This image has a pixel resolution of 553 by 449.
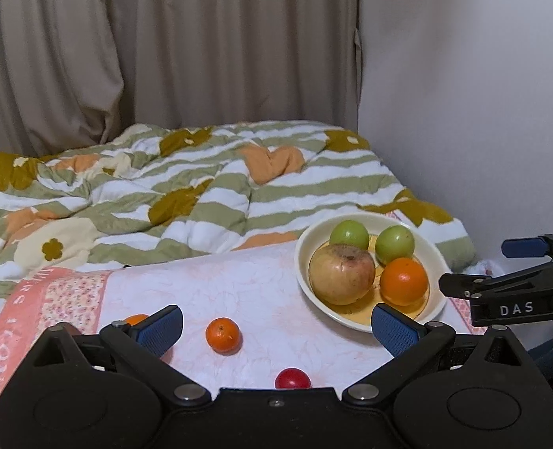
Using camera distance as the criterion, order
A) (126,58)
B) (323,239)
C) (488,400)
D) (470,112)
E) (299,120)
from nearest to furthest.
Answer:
(488,400) → (323,239) → (470,112) → (126,58) → (299,120)

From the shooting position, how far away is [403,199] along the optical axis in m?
0.676

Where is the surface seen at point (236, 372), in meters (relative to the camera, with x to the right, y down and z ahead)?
(-0.040, 0.147, 0.265)

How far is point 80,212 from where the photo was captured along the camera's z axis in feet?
2.435

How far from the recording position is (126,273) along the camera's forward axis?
1.203ft

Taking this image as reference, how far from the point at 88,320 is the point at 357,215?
1.290 feet

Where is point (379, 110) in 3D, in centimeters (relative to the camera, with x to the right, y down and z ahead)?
(44.3, -50.1, 115.6)

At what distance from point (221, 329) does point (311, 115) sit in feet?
4.603

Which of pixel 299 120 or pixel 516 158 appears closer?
pixel 516 158

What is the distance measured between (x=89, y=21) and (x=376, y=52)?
1208 mm

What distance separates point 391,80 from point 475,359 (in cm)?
120.0

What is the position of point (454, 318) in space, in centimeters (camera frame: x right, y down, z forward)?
(22.2, 11.3, 30.4)

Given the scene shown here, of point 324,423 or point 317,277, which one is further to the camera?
point 317,277

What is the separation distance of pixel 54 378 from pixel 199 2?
1394 mm

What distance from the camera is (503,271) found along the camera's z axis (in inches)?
25.30

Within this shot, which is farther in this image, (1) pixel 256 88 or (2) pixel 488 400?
(1) pixel 256 88

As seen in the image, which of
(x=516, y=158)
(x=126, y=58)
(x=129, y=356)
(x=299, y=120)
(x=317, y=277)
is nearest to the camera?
(x=129, y=356)

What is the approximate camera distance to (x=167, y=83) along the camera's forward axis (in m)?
1.196

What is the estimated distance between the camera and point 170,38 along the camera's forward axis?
41.72 inches

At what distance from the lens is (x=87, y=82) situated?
95.8 cm

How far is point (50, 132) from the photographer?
3.369 feet

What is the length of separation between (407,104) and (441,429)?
1140 millimetres

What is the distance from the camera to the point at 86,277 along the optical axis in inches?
14.06
